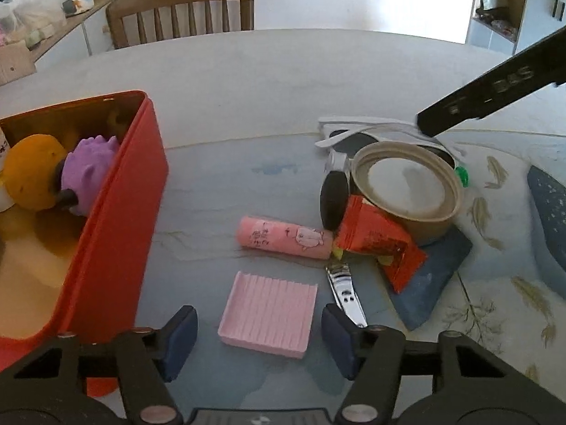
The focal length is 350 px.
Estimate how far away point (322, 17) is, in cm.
99.8
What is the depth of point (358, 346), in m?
0.10
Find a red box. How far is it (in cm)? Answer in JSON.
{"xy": [116, 219], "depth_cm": 15.4}
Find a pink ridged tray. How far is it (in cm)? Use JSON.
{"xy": [269, 313], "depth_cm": 16.4}
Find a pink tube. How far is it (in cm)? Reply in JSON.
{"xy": [285, 238], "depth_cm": 18.5}
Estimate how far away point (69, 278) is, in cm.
11.3
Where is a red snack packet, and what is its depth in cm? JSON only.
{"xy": [378, 242], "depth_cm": 17.1}
